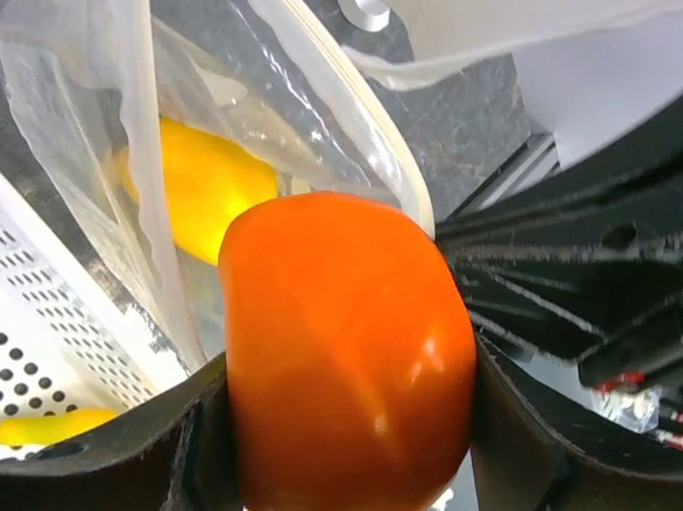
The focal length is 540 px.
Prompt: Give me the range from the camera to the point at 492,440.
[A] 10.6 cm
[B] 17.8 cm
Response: [A] 10.6 cm

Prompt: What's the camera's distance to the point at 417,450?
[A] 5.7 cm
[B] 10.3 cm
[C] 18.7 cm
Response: [B] 10.3 cm

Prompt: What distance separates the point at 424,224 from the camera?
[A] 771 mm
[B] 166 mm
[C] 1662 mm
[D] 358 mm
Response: [B] 166 mm

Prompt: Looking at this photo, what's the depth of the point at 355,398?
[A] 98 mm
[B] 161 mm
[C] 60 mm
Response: [A] 98 mm

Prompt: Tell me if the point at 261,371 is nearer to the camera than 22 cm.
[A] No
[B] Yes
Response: [B] Yes

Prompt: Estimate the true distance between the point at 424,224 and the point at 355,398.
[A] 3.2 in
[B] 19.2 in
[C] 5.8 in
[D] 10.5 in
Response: [A] 3.2 in

